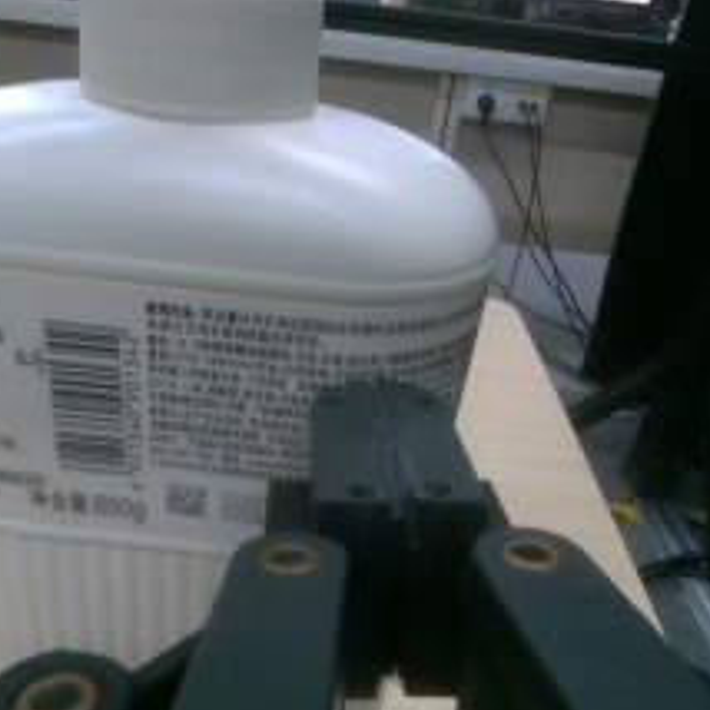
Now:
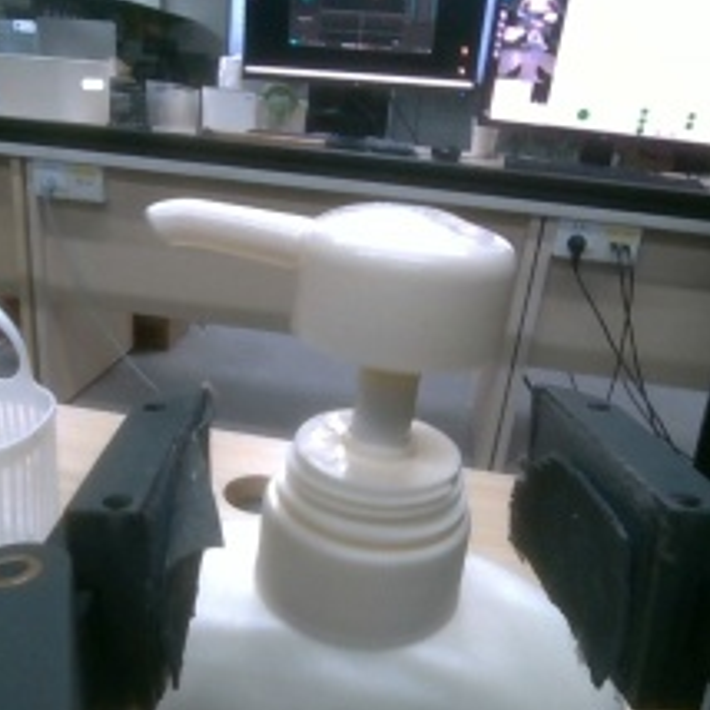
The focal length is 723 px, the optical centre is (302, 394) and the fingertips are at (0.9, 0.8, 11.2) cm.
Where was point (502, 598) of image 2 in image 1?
[362, 121]
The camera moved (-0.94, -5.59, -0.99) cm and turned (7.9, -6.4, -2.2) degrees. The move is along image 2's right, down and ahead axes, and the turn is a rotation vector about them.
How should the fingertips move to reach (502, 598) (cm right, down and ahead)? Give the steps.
Same point in image 1: (362, 121)
Lens distortion: small
With the camera's turn undone = (362, 121) rotated by (-7.9, 6.4, 2.2) degrees = (449, 231)
Disparity in y = 231 - 598 = -367 px
Pixels from centre = 231 - 394 = -163 px
Depth = (focal length × move down - pixels from centre × move ahead) / disparity = (723 × (-5.59) - (-163) × (-0.99)) / (-367) = (-4041.57 - 161.37) / (-367) = -4202.94 / (-367) = 11.5 cm
Right of the camera = (x - centre x) × depth / focal length = (502 - 302) × 11.5 / 723 = 3.2 cm
Down from the camera = (y - centre y) × depth / focal length = (598 - 394) × 11.5 / 723 = 3.2 cm
From the fingertips = (right, down, depth) - fingertips = (3.2, 3.2, 11.5) - (0.9, 0.8, 11.2) = (2.3, 2.4, 0.3) cm
Between the fingers? no
